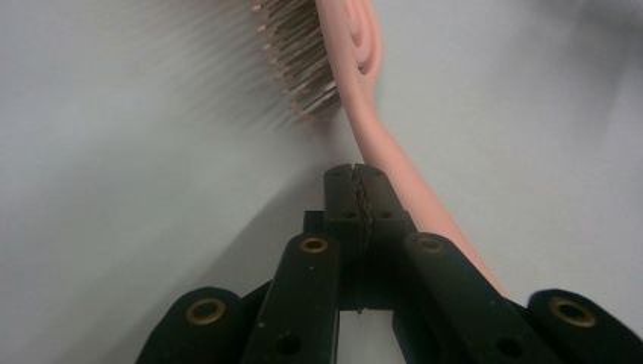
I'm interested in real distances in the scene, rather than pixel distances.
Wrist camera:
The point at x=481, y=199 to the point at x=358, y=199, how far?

8.0cm

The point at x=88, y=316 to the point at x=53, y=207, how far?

3.3cm

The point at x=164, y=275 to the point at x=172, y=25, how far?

9.8cm

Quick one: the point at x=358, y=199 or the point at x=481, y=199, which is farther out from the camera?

the point at x=481, y=199

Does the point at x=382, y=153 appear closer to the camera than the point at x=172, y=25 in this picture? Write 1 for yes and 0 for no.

1

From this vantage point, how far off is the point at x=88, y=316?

8.6cm

